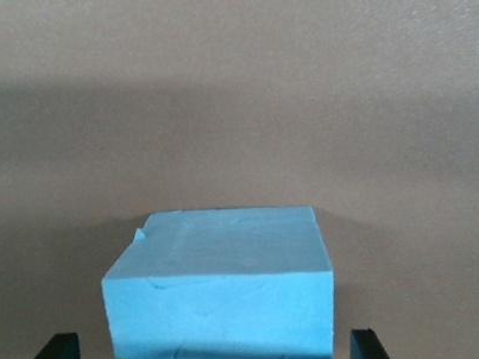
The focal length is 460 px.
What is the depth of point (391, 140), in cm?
16.0
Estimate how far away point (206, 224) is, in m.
0.154
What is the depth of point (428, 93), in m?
0.156
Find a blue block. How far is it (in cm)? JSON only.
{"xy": [218, 296], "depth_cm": 11.6}
